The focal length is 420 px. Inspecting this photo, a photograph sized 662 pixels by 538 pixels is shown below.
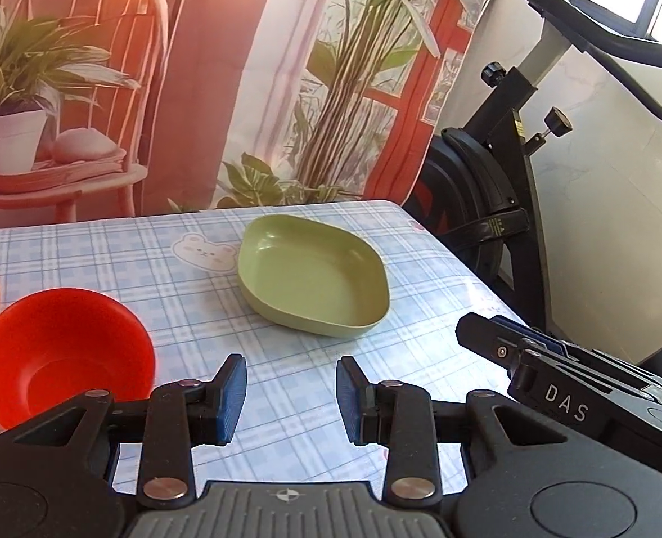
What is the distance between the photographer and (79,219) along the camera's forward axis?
52.9cm

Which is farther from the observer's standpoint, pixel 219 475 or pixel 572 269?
pixel 572 269

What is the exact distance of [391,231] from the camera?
0.57 meters

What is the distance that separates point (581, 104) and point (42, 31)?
1.09 m

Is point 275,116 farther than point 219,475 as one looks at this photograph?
Yes

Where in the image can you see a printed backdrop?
(129, 53)

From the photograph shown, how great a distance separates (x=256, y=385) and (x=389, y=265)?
0.24m

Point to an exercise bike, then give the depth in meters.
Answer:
(524, 193), 0.750 meters

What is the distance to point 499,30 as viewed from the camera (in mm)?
977

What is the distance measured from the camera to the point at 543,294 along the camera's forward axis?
0.74m

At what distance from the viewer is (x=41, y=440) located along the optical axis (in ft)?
0.22

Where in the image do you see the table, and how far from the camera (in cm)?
(162, 278), 36.2 cm

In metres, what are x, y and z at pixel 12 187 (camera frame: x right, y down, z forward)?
(-0.417, -0.108, 0.430)

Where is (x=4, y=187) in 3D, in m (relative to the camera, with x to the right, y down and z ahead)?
(-0.426, -0.108, 0.422)

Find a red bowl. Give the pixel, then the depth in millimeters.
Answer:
(64, 354), 249 millimeters

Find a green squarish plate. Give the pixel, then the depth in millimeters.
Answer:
(317, 276), 433 millimeters

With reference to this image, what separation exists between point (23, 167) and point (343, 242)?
42.1cm

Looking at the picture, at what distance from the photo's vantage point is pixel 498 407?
88 millimetres

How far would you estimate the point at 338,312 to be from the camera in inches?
16.05

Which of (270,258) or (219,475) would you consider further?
(270,258)

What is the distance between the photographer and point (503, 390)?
403mm

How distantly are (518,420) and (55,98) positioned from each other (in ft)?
1.78
